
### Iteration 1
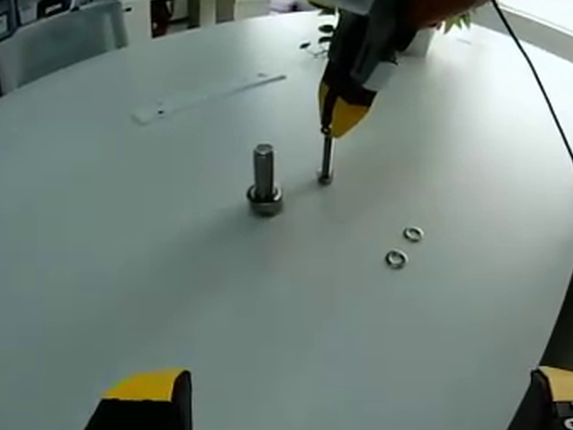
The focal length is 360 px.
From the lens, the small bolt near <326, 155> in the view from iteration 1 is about 0.366 metres away.
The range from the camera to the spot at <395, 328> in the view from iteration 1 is 0.243 metres.

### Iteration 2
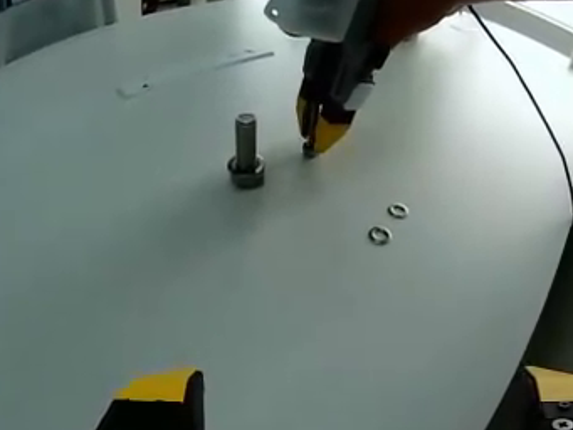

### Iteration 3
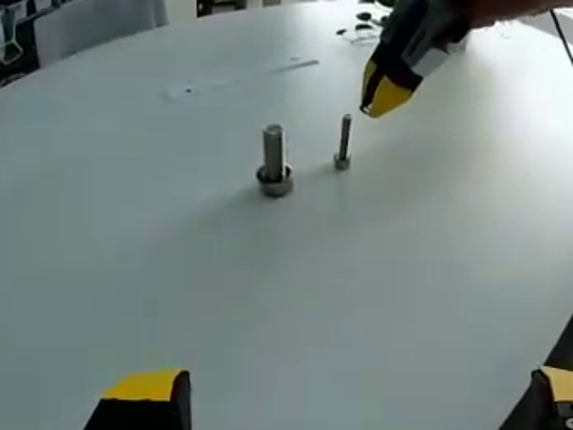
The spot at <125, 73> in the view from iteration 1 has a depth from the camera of 0.719 metres.
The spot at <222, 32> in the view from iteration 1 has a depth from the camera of 1.000 metres.
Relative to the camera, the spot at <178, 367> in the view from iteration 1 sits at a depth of 0.223 metres.
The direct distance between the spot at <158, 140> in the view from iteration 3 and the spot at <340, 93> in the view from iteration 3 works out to 0.279 metres.
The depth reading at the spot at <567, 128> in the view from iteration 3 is 0.483 metres.
